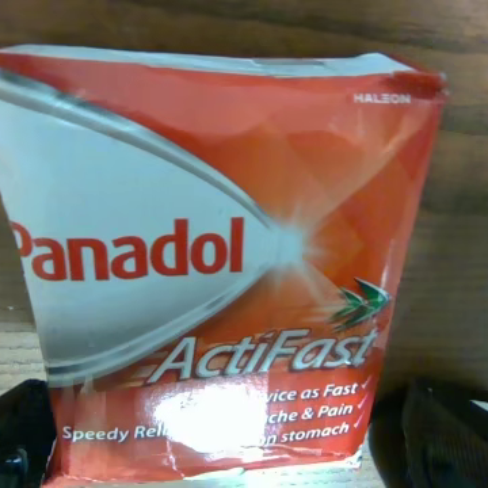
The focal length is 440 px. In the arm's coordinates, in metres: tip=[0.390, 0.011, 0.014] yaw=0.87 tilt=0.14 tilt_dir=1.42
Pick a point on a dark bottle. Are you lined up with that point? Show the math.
Dark bottle: pixel (454, 439)
Going straight down, the gripper lands at: (215, 400)
Error right in the image ≈ 0.039 m
Error up in the image ≈ 0.008 m (measured in the arm's xy plane; from this camera angle, the point appears below the landing spot)
Image right, in the arm's axes = (cos(yaw), sin(yaw)) = (cos(0.87), sin(0.87)) = (0.645, 0.764)
Image up, in the arm's axes = (-sin(yaw), cos(yaw)) = (-0.764, 0.645)
Move = error right × image right + error up × image up = 0.039 × (0.645, 0.764) + 0.008 × (-0.764, 0.645) = (0.019, 0.035) m
Target = tip + move = (0.390, 0.011) + (0.019, 0.035) = (0.409, 0.046) m
Length of the move = √(0.019² + 0.035²) = 0.040 m
Lined up (within 0.02 m)? 0.040 ≥ 0.02, so no
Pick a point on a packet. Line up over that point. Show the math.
Packet: pixel (210, 176)
Going straight down, the gripper lands at: (215, 400)
Error right in the image ≈ -0.003 m
Error up in the image ≈ 0.054 m
Image right, in the arm's axes = (cos(yaw), sin(yaw)) = (cos(0.87), sin(0.87)) = (0.645, 0.764)
Image up, in the arm's axes = (-sin(yaw), cos(yaw)) = (-0.764, 0.645)
Move = error right × image right + error up × image up = -0.003 × (0.645, 0.764) + 0.054 × (-0.764, 0.645) = (-0.043, 0.033) m
Target = tip + move = (0.390, 0.011) + (-0.043, 0.033) = (0.347, 0.044) m
Length of the move = √((-0.043)² + 0.033²) = 0.054 m
Lined up before the move (within 0.02 m)? 0.054 ≥ 0.02, so no
